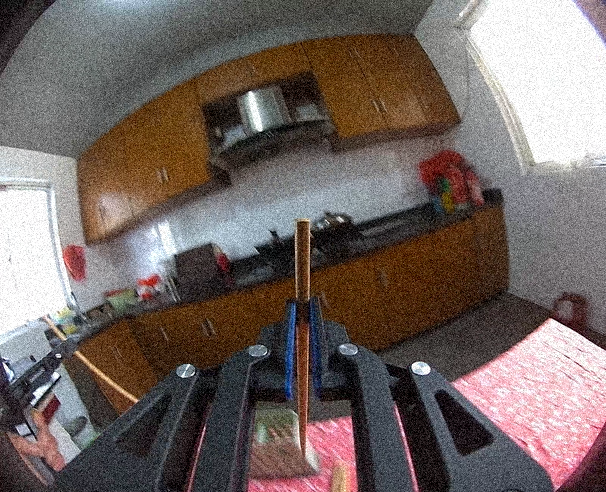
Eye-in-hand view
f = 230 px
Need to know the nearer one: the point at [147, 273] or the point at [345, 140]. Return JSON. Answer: {"result": "point at [345, 140]"}
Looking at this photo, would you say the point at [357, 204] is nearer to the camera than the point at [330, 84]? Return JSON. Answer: {"result": false}
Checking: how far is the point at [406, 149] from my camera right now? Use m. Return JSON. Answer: {"result_m": 1.81}
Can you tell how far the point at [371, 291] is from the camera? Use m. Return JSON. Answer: {"result_m": 1.37}
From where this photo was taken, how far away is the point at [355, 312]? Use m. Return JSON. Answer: {"result_m": 1.38}
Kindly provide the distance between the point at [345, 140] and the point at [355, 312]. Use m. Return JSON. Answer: {"result_m": 1.17}
